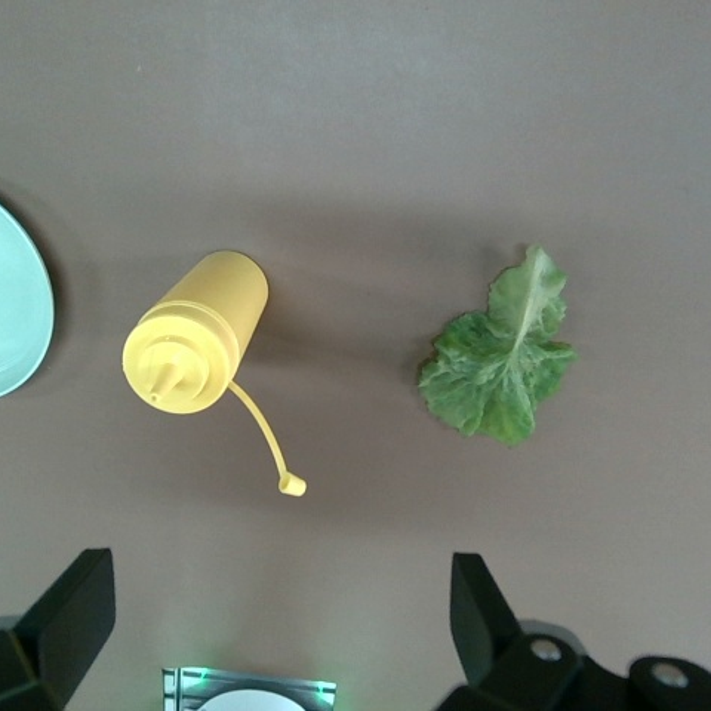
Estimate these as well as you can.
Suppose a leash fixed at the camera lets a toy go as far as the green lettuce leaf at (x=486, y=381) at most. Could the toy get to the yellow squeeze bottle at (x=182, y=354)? yes
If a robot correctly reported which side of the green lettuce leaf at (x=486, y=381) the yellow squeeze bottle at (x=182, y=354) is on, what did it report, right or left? left
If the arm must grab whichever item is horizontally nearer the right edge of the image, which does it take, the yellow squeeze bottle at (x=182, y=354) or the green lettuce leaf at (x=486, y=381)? the green lettuce leaf
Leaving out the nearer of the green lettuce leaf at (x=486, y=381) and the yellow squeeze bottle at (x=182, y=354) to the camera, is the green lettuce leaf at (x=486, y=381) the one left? yes
